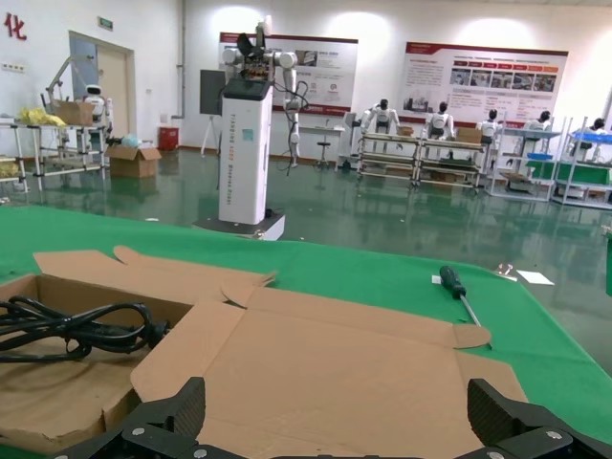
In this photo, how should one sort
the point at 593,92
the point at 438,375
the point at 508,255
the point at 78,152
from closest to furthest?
the point at 438,375 → the point at 508,255 → the point at 78,152 → the point at 593,92

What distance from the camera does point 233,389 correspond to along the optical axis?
312 millimetres

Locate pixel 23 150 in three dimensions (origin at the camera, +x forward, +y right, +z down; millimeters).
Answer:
(4176, -3211, -916)

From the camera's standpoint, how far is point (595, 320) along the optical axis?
7.870 ft

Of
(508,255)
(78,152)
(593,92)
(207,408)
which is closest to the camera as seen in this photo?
(207,408)

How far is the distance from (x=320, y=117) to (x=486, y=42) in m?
2.973

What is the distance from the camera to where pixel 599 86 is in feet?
19.454

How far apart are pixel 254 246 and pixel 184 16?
7519mm

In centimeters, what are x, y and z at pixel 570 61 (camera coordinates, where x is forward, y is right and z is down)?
(593.6, 420.4, -272.8)

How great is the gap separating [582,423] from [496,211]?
5.111 metres

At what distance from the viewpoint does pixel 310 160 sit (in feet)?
23.088

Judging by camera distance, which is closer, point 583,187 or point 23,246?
point 23,246

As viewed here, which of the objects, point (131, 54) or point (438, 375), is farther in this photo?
point (131, 54)

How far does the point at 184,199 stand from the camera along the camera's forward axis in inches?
166.05

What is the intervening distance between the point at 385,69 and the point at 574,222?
379.0 centimetres

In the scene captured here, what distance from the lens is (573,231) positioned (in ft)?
14.154

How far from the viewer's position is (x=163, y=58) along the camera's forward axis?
6926mm

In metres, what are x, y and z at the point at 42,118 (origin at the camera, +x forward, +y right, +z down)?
(3.823, -2.741, -1.174)

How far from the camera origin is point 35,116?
3.762m

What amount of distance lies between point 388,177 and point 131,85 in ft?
15.521

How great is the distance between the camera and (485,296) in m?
0.638

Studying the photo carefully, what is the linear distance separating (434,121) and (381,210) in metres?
2.801
